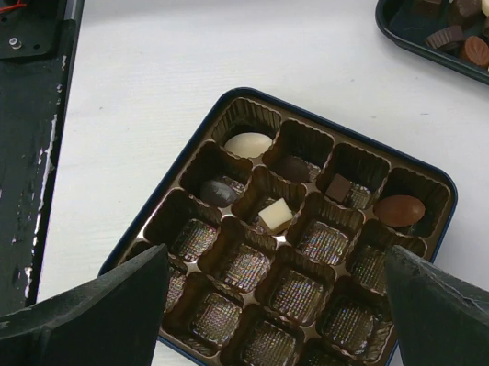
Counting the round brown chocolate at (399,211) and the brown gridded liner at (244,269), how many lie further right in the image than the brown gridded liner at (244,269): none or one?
One.
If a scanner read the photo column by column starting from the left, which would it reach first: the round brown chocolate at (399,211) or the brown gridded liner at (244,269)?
The brown gridded liner.
